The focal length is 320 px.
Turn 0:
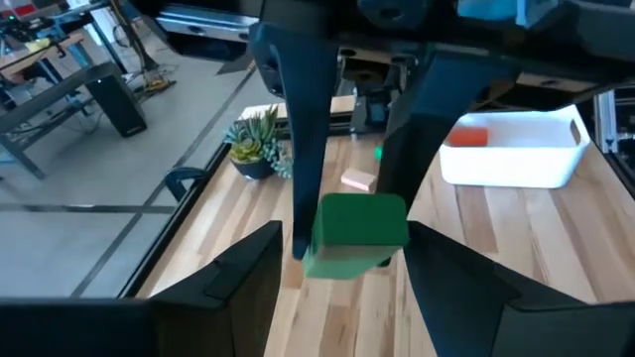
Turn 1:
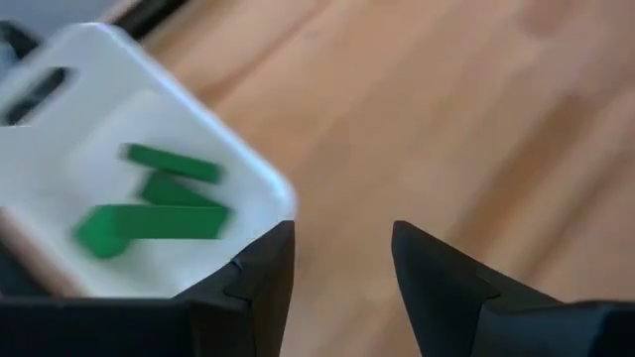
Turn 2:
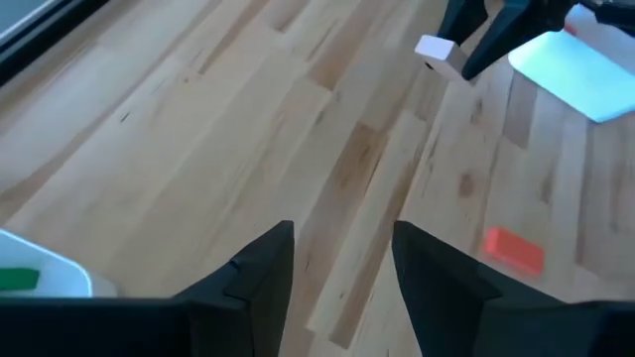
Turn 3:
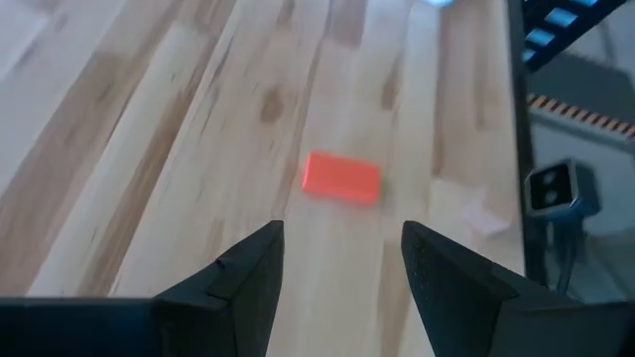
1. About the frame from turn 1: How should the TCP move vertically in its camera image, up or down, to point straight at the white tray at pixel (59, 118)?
That's a move up.
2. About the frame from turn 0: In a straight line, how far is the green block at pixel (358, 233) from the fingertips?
22 mm from the fingertips.
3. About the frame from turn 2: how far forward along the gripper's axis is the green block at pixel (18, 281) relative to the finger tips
105 mm from the fingertips.
